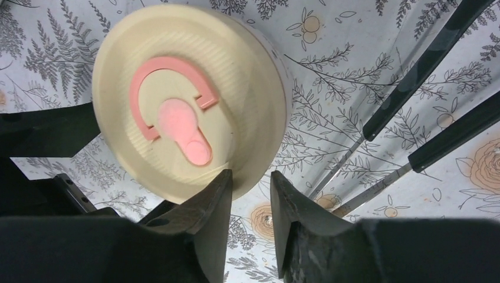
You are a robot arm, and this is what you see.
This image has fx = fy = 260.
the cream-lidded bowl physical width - 0.113 meters.
